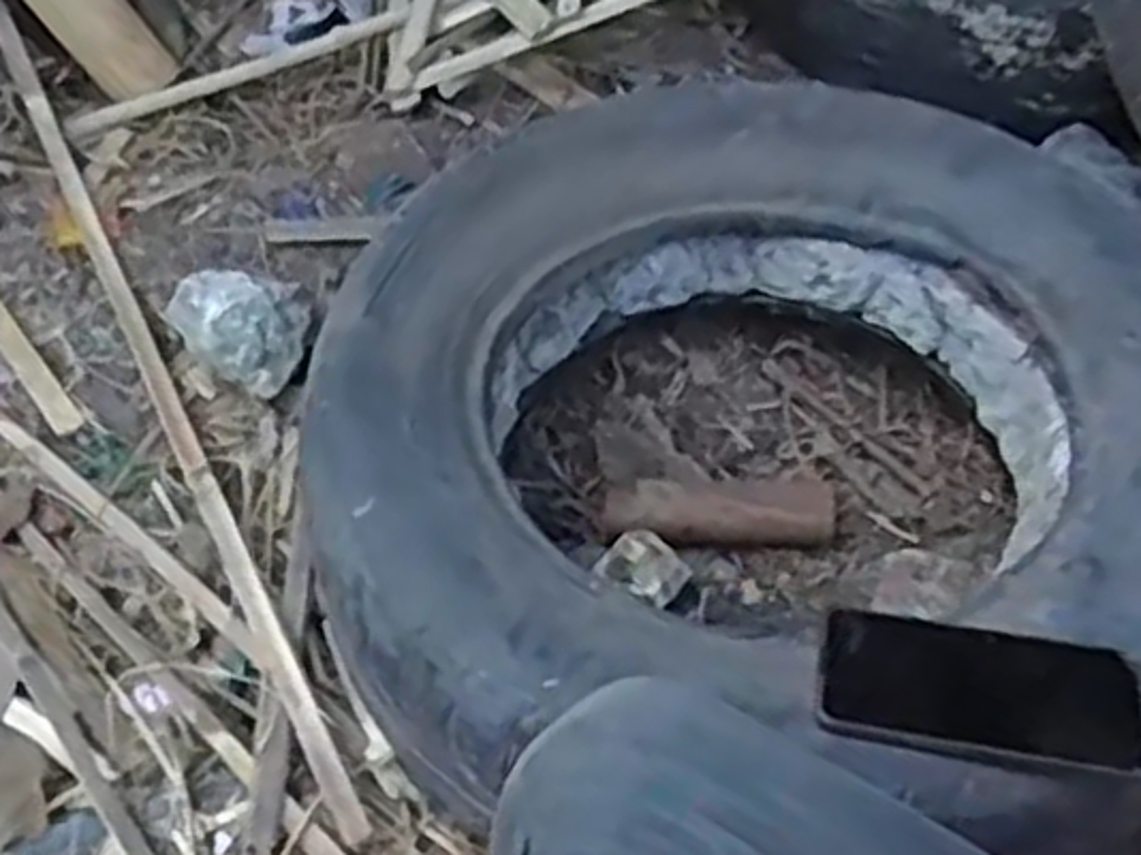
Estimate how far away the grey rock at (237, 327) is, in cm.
107.3
